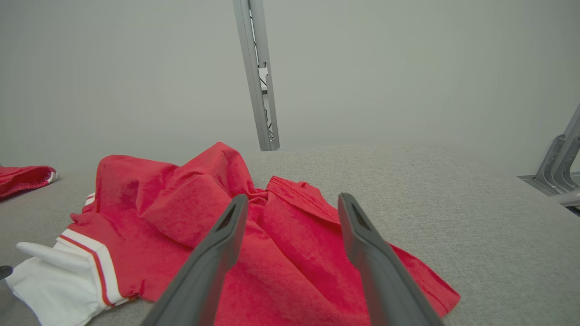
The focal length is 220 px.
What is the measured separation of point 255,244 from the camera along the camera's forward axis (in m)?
0.18

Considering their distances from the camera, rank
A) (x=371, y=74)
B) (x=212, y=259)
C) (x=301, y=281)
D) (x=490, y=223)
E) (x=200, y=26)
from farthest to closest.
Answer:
(x=371, y=74)
(x=200, y=26)
(x=490, y=223)
(x=301, y=281)
(x=212, y=259)

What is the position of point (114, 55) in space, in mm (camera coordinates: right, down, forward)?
(-483, -344, 599)

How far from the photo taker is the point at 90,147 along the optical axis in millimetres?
734

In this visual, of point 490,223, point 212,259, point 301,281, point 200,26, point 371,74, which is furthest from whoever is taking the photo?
point 371,74

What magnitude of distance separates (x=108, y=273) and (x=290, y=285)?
163 millimetres

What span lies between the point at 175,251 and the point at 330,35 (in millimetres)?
626

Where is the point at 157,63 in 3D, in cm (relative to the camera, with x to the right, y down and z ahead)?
(-36.6, -32.7, 61.2)

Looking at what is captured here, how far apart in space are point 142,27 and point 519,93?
1.09 metres

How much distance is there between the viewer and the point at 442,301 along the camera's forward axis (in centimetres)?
16.1

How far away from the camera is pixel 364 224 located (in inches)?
3.50

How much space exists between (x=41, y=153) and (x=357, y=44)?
1.09 metres

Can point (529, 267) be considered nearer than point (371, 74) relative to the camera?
Yes

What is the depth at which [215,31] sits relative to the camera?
0.58 m

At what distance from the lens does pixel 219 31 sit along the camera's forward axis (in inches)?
22.81

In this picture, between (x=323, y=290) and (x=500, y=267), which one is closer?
(x=323, y=290)

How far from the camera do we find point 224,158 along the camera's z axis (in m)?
0.27

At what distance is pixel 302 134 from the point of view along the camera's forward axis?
731 millimetres

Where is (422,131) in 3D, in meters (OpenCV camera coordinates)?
(0.428, -0.159, 0.717)

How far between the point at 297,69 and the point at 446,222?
55.2cm

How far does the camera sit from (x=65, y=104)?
25.98 inches

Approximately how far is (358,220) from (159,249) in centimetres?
20.4

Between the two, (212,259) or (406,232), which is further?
(406,232)
